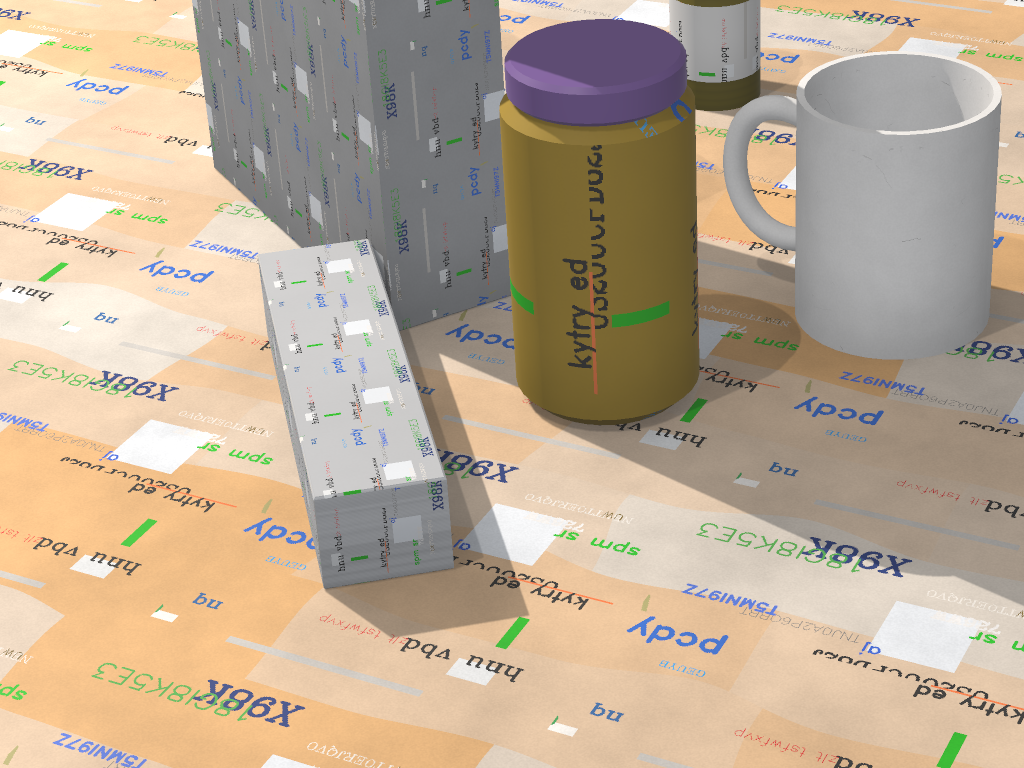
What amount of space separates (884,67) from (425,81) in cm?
18.4

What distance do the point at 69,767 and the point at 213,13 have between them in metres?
0.42

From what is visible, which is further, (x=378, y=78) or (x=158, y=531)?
(x=378, y=78)

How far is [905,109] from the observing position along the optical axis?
948 millimetres

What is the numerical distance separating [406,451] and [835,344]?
0.674ft

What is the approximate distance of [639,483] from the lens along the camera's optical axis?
33.80 inches

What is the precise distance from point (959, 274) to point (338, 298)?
0.24 metres

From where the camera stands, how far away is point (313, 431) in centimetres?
82.9

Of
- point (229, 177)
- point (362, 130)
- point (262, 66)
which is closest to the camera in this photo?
point (362, 130)

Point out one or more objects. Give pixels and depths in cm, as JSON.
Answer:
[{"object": "mug", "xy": [884, 200], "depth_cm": 88.8}]

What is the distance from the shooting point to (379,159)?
0.92m

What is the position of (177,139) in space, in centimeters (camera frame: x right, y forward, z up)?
(-16.2, 113.7, 11.8)

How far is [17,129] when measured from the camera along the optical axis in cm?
115.7

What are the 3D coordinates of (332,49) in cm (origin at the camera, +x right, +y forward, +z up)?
(-7.1, 93.0, 13.2)

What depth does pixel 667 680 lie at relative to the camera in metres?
0.76

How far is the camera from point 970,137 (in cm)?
88.2

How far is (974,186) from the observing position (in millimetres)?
895

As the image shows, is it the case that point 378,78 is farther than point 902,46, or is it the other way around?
point 902,46
